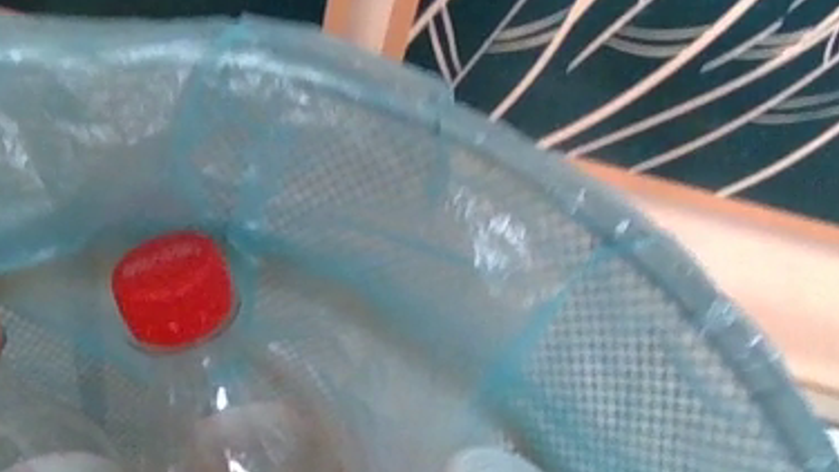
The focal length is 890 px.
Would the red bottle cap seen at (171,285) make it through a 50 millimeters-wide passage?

Yep

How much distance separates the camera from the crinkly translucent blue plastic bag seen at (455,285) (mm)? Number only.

214

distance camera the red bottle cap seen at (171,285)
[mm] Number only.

226

